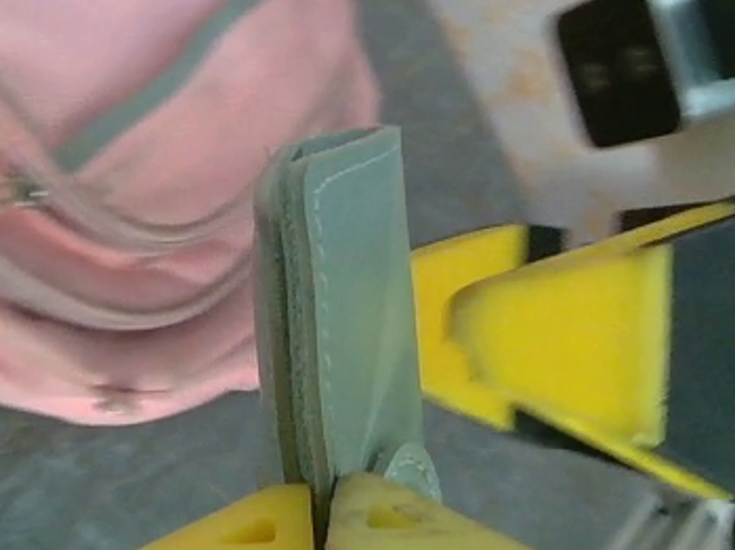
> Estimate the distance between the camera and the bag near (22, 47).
243 mm.
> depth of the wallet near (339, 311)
101 mm.
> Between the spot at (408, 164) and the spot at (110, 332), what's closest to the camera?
The spot at (110, 332).
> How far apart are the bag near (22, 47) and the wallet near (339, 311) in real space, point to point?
190 mm.
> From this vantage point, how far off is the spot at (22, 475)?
301 mm.
